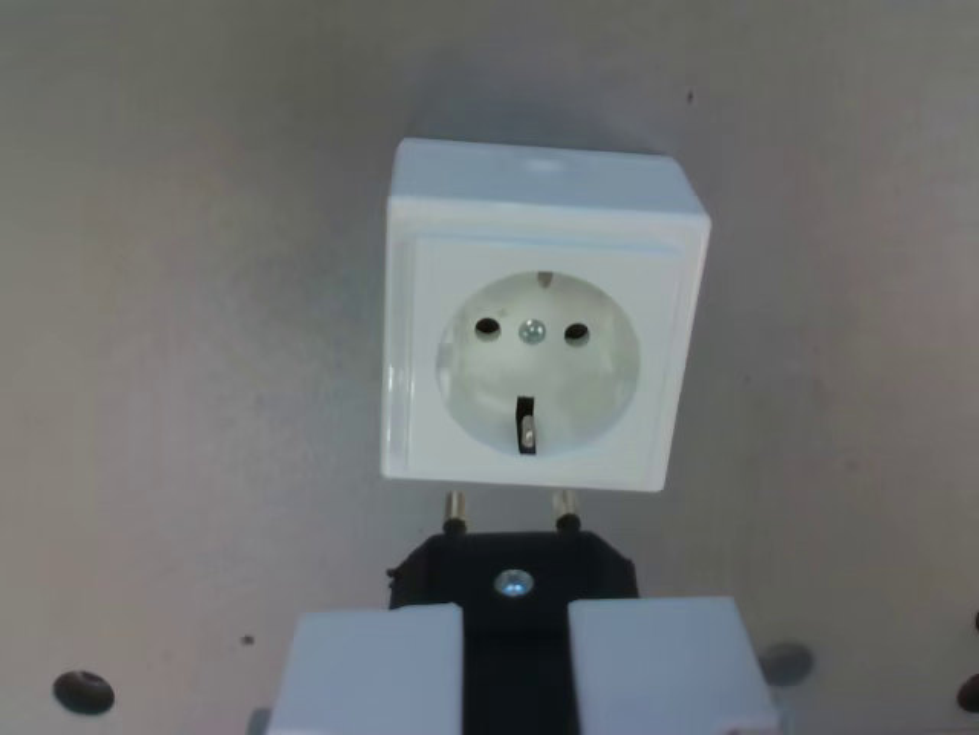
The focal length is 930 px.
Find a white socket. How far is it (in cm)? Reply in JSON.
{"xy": [545, 267], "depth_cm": 16.9}
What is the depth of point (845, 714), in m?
0.29
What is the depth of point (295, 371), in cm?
23.5
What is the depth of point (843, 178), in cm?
21.6
